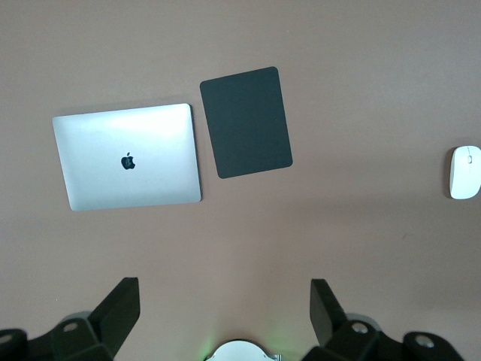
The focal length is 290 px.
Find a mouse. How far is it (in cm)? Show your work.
Pixel: (465, 171)
Endpoints: (464, 146), (464, 198)
Apparent size = 198 - 146 = 52 px
True size: about 11.2 cm
Depth = focal length * true size / apparent size = 290 * 11.2 / 52 = 62.5 cm
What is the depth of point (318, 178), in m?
0.631
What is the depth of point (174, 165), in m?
0.628
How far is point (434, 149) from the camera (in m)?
0.609
